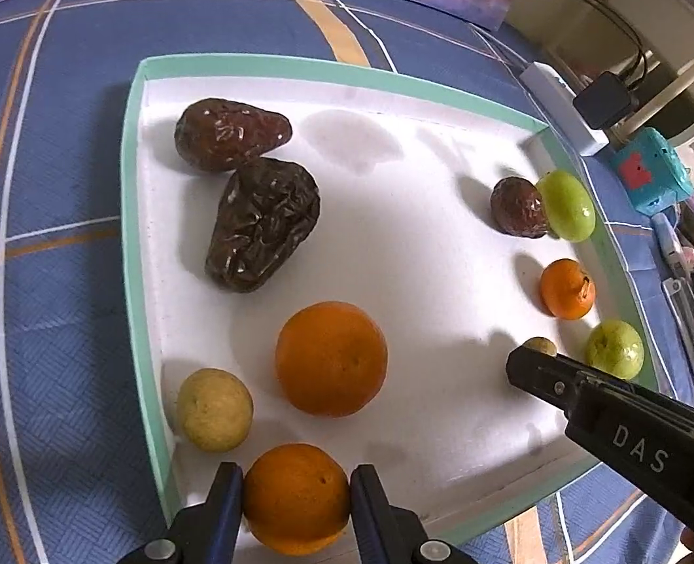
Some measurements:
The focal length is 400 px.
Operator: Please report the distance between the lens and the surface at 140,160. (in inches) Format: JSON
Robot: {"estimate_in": 6.2}
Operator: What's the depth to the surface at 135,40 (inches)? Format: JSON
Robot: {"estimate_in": 7.8}
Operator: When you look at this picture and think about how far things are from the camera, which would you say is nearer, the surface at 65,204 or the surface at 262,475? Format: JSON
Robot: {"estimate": "surface at 262,475"}
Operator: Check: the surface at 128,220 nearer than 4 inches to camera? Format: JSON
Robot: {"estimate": false}
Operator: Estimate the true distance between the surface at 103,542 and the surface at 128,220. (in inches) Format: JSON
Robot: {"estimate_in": 4.4}
